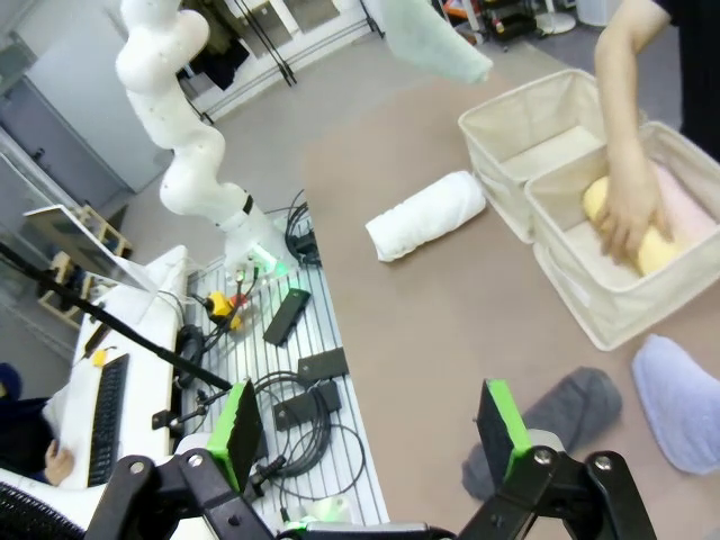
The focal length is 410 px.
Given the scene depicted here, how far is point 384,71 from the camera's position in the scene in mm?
3079

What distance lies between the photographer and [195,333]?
103.0cm

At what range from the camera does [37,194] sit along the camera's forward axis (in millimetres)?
3074

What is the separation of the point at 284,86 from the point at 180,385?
3654 mm

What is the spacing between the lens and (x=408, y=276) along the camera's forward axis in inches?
27.89

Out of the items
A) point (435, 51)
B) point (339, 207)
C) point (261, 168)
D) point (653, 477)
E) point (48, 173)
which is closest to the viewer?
point (653, 477)

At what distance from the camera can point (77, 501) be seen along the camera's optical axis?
2.323 feet

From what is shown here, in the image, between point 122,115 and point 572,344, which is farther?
point 122,115

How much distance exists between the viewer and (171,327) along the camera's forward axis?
1.075 metres

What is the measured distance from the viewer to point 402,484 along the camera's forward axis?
51.2 centimetres

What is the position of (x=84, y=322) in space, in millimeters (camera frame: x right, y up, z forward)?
(-1132, -174, 1403)

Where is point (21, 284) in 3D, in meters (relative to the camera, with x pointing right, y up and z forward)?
(-2.438, -0.030, 2.209)

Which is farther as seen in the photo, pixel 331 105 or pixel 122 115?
pixel 122 115

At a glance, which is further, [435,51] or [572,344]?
[435,51]

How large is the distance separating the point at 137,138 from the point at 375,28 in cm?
278.7

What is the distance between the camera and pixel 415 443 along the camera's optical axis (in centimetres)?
53.7

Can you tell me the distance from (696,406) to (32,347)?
3.042m

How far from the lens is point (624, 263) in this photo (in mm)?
533

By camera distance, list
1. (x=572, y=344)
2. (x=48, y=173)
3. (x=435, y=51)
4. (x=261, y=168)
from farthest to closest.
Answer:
(x=48, y=173) → (x=261, y=168) → (x=435, y=51) → (x=572, y=344)

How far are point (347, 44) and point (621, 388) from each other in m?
4.277

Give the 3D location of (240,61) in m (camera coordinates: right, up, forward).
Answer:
(-1.244, 2.254, 3.669)

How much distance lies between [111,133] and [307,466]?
173.64 inches

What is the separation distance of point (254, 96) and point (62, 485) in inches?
162.15
